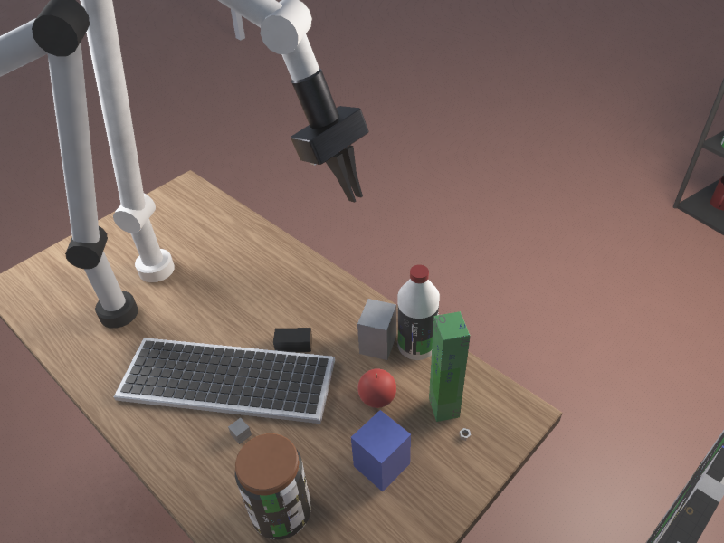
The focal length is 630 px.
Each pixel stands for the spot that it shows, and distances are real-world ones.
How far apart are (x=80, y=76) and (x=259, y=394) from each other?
1.812 feet

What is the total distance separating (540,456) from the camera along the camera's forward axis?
1.703 meters

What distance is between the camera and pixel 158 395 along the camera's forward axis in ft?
3.456

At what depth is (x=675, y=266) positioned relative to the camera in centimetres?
219.4

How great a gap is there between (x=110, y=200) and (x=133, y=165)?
1646 millimetres

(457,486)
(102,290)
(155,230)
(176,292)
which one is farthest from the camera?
(155,230)

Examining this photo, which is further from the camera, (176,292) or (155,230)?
(155,230)

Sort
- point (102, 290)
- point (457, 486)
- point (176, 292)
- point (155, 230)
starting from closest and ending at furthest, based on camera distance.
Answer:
point (457, 486) < point (102, 290) < point (176, 292) < point (155, 230)

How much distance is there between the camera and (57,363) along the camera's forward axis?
44.55 inches

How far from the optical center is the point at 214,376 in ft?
3.542

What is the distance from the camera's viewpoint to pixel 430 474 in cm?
95.1

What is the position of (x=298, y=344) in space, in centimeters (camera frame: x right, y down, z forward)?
(-11.4, 13.0, 111.3)

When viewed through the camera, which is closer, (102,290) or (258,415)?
(258,415)

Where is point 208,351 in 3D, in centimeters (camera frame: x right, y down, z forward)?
(-27.4, 14.3, 111.5)

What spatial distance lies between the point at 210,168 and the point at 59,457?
54.52 inches

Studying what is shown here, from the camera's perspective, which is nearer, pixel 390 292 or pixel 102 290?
pixel 102 290

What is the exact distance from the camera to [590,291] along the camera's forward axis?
2.125 metres

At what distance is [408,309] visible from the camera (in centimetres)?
101.9

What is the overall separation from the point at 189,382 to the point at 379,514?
1.298 feet

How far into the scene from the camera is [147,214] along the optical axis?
3.859ft

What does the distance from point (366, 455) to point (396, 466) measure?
0.058m

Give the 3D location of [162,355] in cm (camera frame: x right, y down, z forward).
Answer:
(-35.5, 14.9, 111.4)

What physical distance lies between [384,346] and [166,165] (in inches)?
78.69
